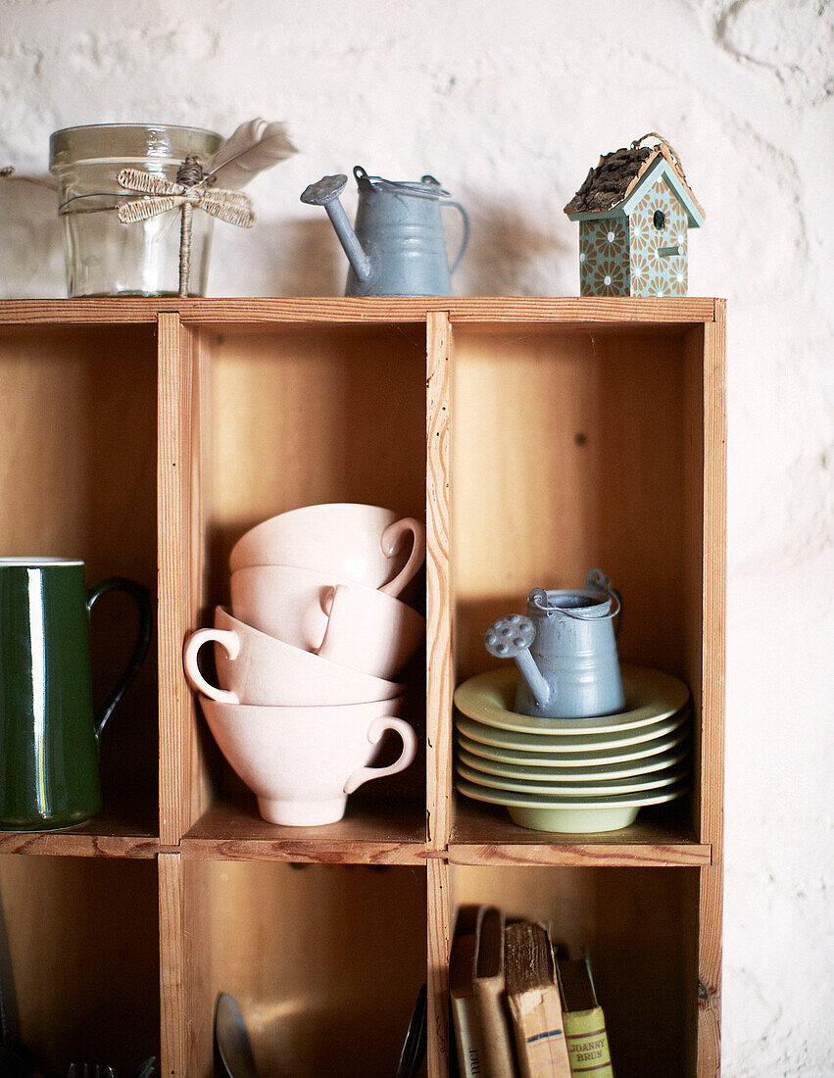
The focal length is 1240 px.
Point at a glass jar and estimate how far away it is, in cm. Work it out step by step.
Pixel: (101, 197)
Opposite edges: (112, 124), (140, 294)
Size in the image = sqrt((140 - 112)^2 + (294 - 124)^2) = 172 px
Actual size: about 10.3 cm
Distance = focal length * actual size / size in the image = 1240 * 10.3 / 172 = 74.3 cm
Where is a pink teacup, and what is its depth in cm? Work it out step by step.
Pixel: (306, 754)
Opposite edges: (222, 752), (414, 754)
Size in the image = sqrt((414 - 222)^2 + (754 - 752)^2) = 192 px
Actual size: about 11.1 cm
Distance = focal length * actual size / size in the image = 1240 * 11.1 / 192 = 71.7 cm
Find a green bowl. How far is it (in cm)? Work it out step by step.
Pixel: (571, 809)
Opposite edges: (457, 788), (685, 793)
Size in the image = sqrt((685 - 457)^2 + (793 - 788)^2) = 228 px
Actual size: about 13.1 cm
Distance = focal length * actual size / size in the image = 1240 * 13.1 / 228 = 71.2 cm
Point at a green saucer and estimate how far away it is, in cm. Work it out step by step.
Pixel: (574, 773)
Opposite edges: (463, 762), (684, 758)
Size in the image = sqrt((684 - 463)^2 + (762 - 758)^2) = 221 px
Actual size: about 12.6 cm
Distance = focal length * actual size / size in the image = 1240 * 12.6 / 221 = 70.7 cm
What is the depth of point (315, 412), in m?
0.813
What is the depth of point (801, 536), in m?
0.812
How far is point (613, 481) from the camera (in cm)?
80.3
